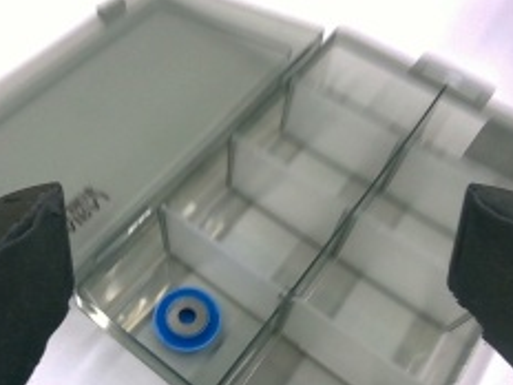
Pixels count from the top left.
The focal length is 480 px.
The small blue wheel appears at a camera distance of 0.211 m.
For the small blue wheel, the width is 0.028 m.
